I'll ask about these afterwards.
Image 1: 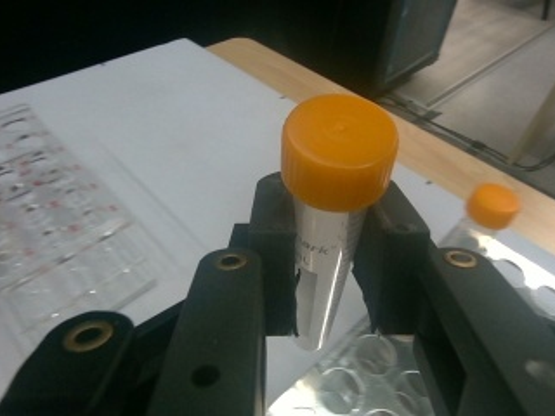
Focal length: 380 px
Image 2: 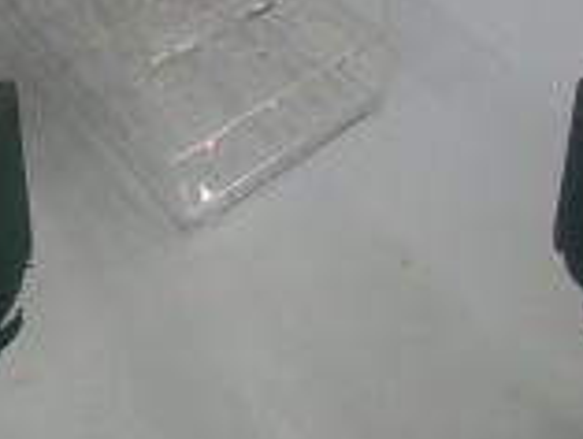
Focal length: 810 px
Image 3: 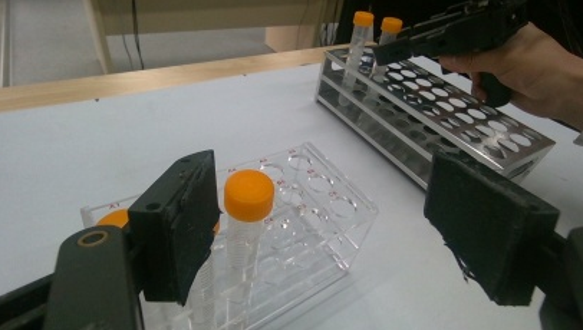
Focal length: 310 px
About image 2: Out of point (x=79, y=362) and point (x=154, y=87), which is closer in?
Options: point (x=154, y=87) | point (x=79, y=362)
point (x=154, y=87)

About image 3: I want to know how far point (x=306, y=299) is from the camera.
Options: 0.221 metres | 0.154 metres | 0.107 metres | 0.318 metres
0.221 metres

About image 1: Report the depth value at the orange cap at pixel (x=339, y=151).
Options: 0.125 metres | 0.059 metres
0.059 metres

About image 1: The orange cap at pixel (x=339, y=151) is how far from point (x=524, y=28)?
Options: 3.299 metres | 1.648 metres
3.299 metres

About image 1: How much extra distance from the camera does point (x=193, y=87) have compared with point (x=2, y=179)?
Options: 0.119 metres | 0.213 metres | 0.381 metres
0.213 metres

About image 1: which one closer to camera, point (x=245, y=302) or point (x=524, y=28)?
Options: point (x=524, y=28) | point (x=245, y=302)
point (x=245, y=302)

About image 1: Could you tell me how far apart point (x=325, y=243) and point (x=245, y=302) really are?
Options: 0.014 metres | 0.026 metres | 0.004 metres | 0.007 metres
0.026 metres

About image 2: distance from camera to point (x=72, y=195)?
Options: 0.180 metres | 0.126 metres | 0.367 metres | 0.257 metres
0.257 metres

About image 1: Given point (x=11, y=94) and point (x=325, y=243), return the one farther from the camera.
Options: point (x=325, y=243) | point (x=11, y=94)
point (x=11, y=94)

